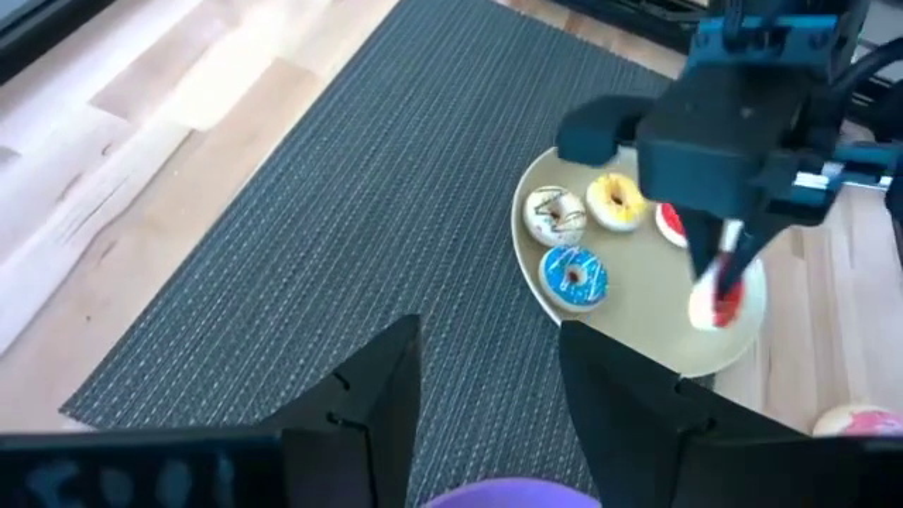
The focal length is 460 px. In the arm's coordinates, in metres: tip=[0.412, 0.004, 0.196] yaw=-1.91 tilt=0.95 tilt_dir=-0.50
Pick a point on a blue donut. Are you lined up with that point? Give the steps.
Blue donut: at (576, 275)
Spot straight below the gripper: (403, 465)
Gap right in the picture ≈ 0.110 m
Gap up in the picture ≈ 0.121 m
Picture right, in the arm's axes = (cos(yaw), sin(yaw)) = (cos(-1.91), sin(-1.91)) = (-0.333, -0.943)
Picture up, in the arm's axes = (-sin(yaw), cos(yaw)) = (0.943, -0.333)
Move = gap right × picture right + gap up × picture up = 0.110 × (-0.333, -0.943) + 0.121 × (0.943, -0.333) = (0.077, -0.144) m
Goal = tip + move = (0.412, 0.004) + (0.077, -0.144) = (0.489, -0.140) m
Distance to move = √(0.077² + (-0.144)²) = 0.163 m
Lined up (within 0.02 m)? 0.163 ≥ 0.02, so no
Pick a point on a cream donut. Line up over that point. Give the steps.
Cream donut: at (555, 213)
Spot straight below the gripper: (403, 465)
Gap right in the picture ≈ 0.099 m
Gap up in the picture ≈ 0.172 m
Picture right, in the arm's axes = (cos(yaw), sin(yaw)) = (cos(-1.91), sin(-1.91)) = (-0.333, -0.943)
Picture up, in the arm's axes = (-sin(yaw), cos(yaw)) = (0.943, -0.333)
Move = gap right × picture right + gap up × picture up = 0.099 × (-0.333, -0.943) + 0.172 × (0.943, -0.333) = (0.129, -0.151) m
Goal = tip + move = (0.412, 0.004) + (0.129, -0.151) = (0.541, -0.147) m
Distance to move = √(0.129² + (-0.151)²) = 0.199 m
Lined up already (within 0.02 m)? 0.199 ≥ 0.02, so no
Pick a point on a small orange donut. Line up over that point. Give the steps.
Small orange donut: at (615, 202)
Spot straight below the gripper: (403, 465)
Gap right in the picture ≈ 0.157 m
Gap up in the picture ≈ 0.198 m
Picture right, in the arm's axes = (cos(yaw), sin(yaw)) = (cos(-1.91), sin(-1.91)) = (-0.333, -0.943)
Picture up, in the arm's axes = (-sin(yaw), cos(yaw)) = (0.943, -0.333)
Move = gap right × picture right + gap up × picture up = 0.157 × (-0.333, -0.943) + 0.198 × (0.943, -0.333) = (0.134, -0.214) m
Goal = tip + move = (0.412, 0.004) + (0.134, -0.214) = (0.546, -0.210) m
Distance to move = √(0.134² + (-0.214)²) = 0.252 m
Lined up already (within 0.02 m)? 0.252 ≥ 0.02, so no
